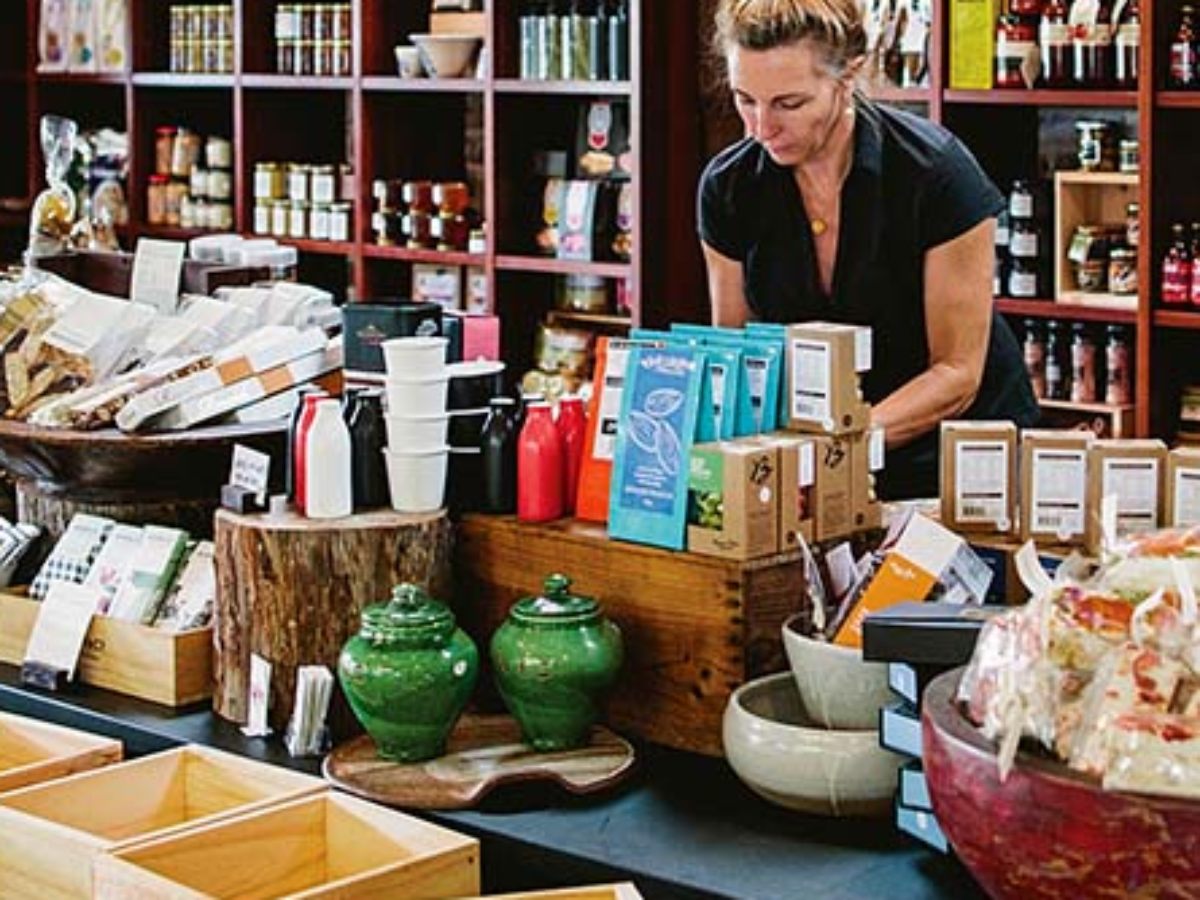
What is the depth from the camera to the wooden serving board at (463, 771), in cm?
247.1
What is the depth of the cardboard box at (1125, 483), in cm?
250.4
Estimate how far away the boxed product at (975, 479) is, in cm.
260.4
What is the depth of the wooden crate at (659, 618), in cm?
255.7
